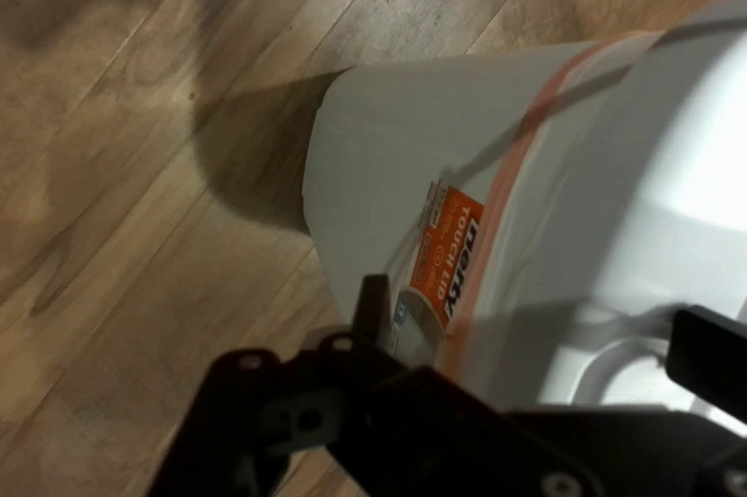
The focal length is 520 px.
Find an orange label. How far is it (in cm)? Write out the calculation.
Position in the image: (456, 211)
Edges: (430, 304), (460, 192)
Span in the image = √((460 - 430)² + (304 - 192)²) = 116 px
Real span ≈ 5.5 cm
Depth = focal length × real span / span in the image = 520 × 5.5 / 116 = 24.7 cm
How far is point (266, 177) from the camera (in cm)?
65.7
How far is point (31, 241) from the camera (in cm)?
58.4
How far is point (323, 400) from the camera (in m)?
0.112
